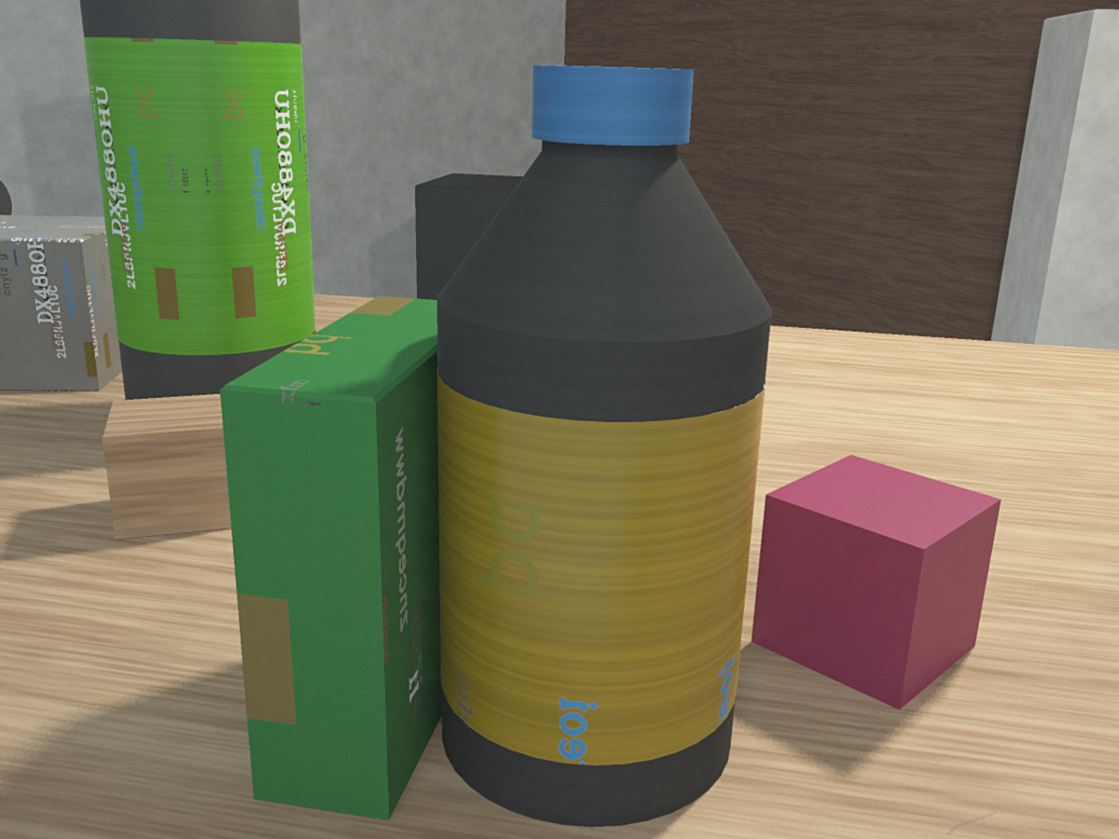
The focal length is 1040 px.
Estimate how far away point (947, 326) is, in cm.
260.1
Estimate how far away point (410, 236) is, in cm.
350.7
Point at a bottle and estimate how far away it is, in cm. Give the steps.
Pixel: (597, 466)
Opposite edges: (589, 826), (611, 67)
Apparent span = √((611 - 589)² + (826 - 67)²) = 759 px
Real span ≈ 14.6 cm
Depth = focal length × real span / apparent span = 1040 × 14.6 / 759 = 20.0 cm
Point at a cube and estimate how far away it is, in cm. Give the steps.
Pixel: (166, 466)
Opposite edges: (159, 398), (171, 533)
Apparent span = √((171 - 159)² + (533 - 398)²) = 136 px
Real span ≈ 4.6 cm
Depth = focal length × real span / apparent span = 1040 × 4.6 / 136 = 35.2 cm
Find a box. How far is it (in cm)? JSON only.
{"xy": [339, 557], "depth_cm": 19.2}
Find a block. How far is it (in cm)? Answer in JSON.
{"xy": [873, 575], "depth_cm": 24.9}
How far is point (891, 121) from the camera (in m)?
2.631
